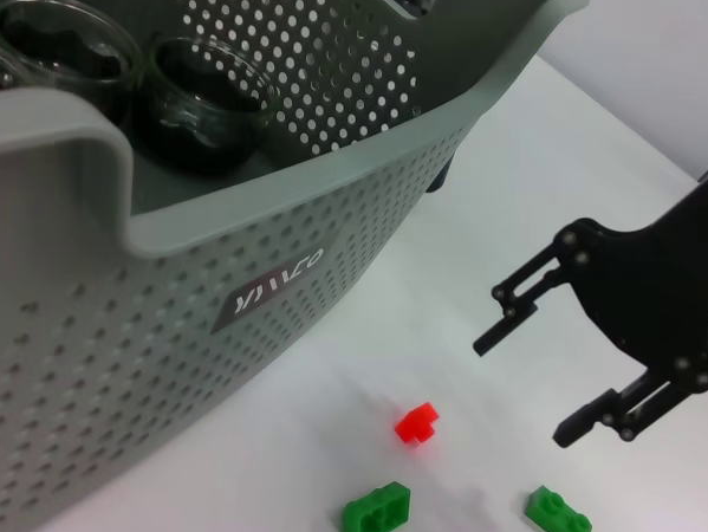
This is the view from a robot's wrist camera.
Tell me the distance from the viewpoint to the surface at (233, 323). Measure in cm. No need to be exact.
The surface at (233, 323) has a depth from the camera of 23 cm.
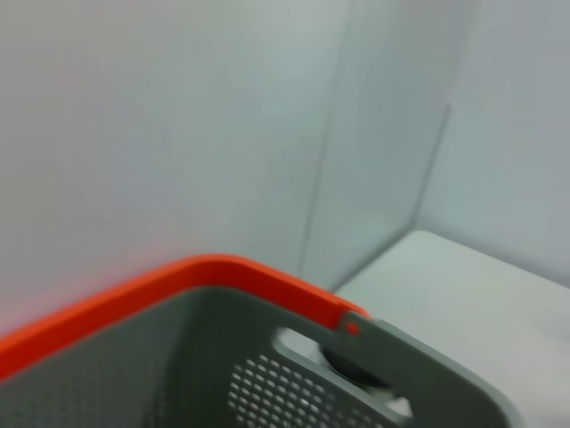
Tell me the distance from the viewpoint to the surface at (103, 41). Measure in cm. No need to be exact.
The surface at (103, 41) has a depth from the camera of 29 cm.
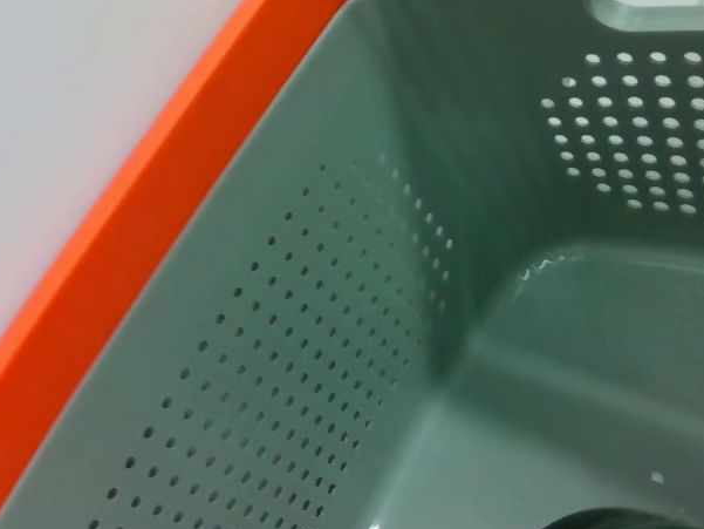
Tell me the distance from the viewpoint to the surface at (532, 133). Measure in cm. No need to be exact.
The surface at (532, 133) has a depth from the camera of 27 cm.
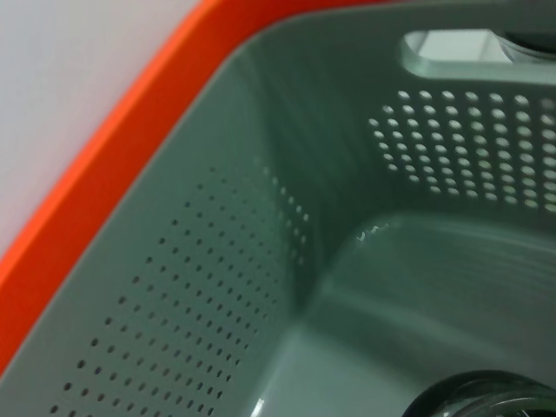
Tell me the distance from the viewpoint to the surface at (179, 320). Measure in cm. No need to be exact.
The surface at (179, 320) has a depth from the camera of 26 cm.
